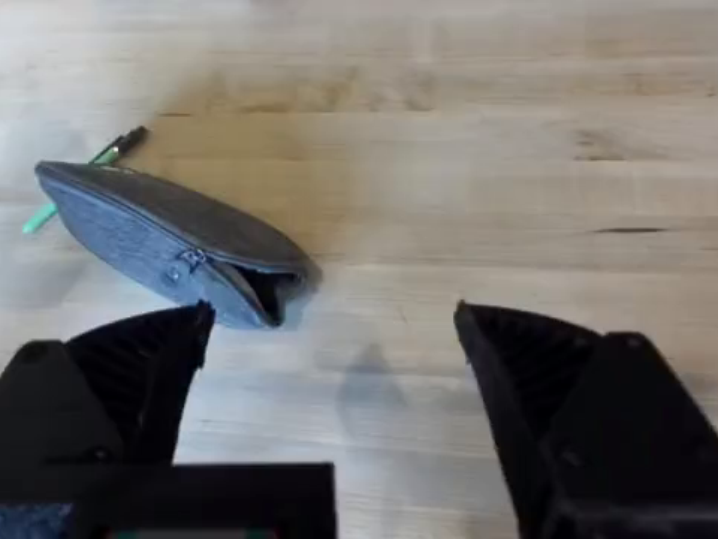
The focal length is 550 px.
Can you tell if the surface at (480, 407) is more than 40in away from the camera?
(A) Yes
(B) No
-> (B)
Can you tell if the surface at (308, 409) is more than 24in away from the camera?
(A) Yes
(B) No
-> (B)
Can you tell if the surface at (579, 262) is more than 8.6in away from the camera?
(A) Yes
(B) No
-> (A)
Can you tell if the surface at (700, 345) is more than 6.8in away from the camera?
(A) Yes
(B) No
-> (A)
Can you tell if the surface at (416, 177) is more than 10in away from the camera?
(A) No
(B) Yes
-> (B)
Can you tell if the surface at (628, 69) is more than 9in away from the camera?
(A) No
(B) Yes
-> (B)
